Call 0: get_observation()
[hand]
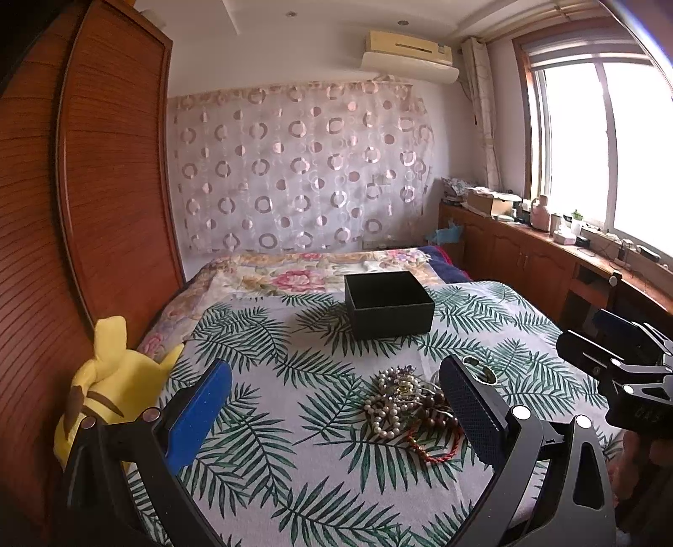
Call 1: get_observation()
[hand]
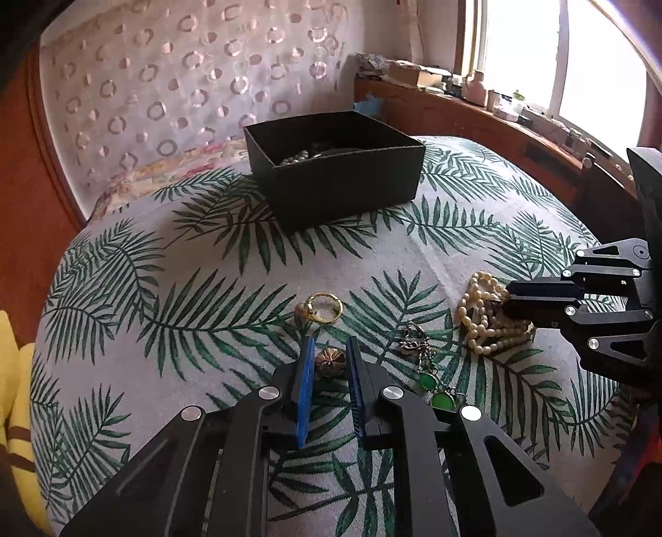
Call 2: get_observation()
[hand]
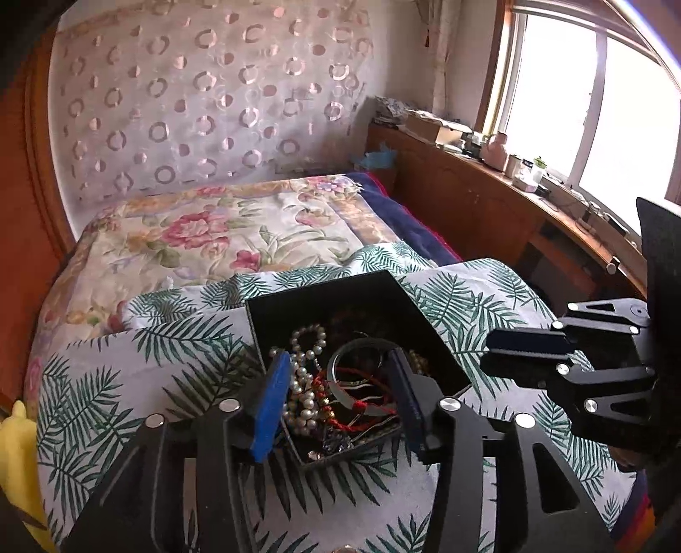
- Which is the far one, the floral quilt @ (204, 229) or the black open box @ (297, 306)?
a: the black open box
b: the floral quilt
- b
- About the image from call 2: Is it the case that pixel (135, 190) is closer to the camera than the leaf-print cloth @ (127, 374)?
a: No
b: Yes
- a
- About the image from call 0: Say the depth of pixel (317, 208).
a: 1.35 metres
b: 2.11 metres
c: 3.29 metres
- b
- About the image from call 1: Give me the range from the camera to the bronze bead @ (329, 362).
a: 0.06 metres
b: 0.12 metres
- b
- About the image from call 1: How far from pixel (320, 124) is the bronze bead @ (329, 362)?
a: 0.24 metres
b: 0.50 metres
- a
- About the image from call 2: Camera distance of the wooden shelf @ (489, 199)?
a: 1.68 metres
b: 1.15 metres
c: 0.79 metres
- b
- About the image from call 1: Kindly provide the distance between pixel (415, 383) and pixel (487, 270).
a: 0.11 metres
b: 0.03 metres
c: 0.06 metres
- a
